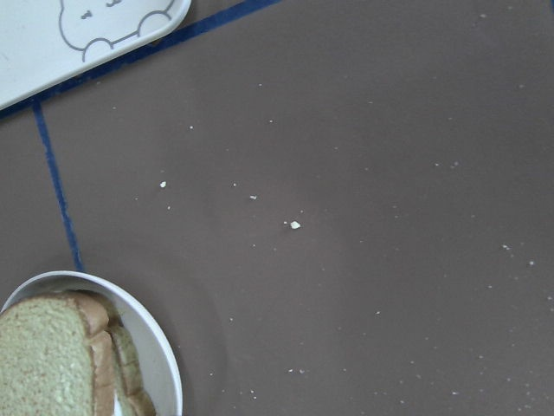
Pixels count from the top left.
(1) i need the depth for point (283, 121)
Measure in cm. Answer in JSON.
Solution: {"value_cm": 29.0}
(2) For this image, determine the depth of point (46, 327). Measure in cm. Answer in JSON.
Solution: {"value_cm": 31.9}
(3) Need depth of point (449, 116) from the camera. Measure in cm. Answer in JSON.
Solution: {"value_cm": 25.7}
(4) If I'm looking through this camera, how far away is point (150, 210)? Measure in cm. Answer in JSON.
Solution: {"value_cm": 33.4}
